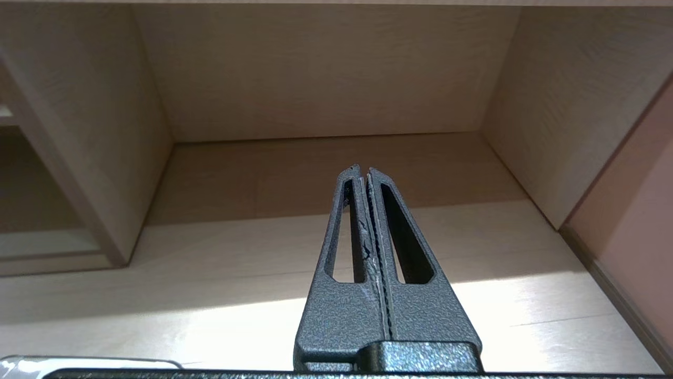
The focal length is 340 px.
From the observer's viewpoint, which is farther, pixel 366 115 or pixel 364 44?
pixel 366 115

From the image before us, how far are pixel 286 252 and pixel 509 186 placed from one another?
2.564 ft

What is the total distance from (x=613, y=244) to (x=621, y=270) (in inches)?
2.57

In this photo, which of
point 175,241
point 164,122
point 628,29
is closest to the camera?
point 628,29

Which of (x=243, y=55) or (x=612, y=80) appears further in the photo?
(x=243, y=55)

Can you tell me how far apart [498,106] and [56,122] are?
4.162 ft

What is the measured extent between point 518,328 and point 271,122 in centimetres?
98.3

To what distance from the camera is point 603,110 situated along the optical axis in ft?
2.66

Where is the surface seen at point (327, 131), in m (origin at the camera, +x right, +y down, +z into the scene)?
(-0.046, -0.218, 1.290)

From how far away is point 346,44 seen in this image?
1.06 metres

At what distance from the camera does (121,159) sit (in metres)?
0.84

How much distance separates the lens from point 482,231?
99.8 cm

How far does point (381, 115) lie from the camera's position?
1.27 metres

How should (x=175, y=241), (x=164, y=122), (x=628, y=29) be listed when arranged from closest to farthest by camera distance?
(x=628, y=29)
(x=175, y=241)
(x=164, y=122)

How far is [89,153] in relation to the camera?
0.70 m

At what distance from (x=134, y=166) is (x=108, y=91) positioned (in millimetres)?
206

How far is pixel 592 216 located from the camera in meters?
0.89

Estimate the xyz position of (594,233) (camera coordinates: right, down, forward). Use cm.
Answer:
(68.2, 12.1, 89.6)

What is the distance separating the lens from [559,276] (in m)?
0.90

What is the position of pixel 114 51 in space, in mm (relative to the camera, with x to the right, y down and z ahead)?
(-549, -334, 817)

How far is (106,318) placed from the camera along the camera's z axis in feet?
2.51

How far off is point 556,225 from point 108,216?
1.20 m
